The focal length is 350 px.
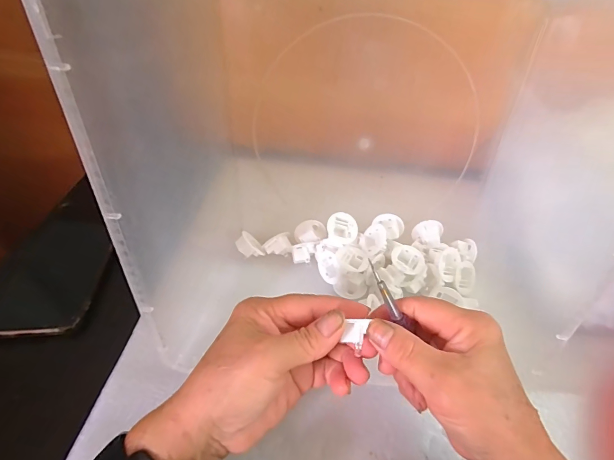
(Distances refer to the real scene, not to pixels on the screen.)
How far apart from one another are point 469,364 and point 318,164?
217 mm

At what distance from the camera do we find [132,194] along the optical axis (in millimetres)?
212

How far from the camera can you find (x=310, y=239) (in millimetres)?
352

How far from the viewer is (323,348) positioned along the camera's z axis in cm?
21.1

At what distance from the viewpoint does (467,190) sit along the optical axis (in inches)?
12.81

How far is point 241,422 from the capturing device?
19.9 cm

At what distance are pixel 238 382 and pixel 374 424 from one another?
0.420 feet

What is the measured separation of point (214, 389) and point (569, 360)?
0.30m

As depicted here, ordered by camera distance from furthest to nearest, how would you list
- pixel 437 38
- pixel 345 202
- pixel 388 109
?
pixel 345 202 → pixel 388 109 → pixel 437 38

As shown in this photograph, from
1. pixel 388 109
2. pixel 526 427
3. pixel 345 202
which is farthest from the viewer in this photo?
pixel 345 202

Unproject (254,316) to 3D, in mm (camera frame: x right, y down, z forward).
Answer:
(-32, 55, 224)

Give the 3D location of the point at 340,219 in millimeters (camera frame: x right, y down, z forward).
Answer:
(36, -11, 352)

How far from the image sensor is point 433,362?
18.8 cm

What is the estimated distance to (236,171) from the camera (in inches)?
13.08

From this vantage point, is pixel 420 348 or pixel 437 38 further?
pixel 437 38

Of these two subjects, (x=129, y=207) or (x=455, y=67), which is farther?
(x=455, y=67)

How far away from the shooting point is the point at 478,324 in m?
0.20

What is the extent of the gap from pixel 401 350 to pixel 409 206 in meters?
0.18

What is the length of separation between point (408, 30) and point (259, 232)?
9.14 inches

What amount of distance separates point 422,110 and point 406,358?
7.95 inches

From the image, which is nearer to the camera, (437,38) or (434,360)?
(434,360)

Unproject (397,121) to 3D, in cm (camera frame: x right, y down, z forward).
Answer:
(8.0, -9.4, 29.4)

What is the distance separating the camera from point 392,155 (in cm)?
31.3
